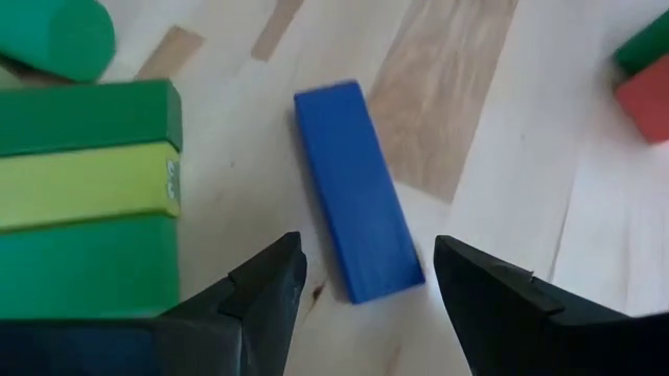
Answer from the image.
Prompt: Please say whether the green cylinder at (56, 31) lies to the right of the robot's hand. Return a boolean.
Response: False

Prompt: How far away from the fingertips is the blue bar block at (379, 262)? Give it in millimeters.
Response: Something like 6 mm.

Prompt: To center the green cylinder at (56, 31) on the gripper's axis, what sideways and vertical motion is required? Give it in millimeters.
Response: The gripper should go 103 mm left and 66 mm up.

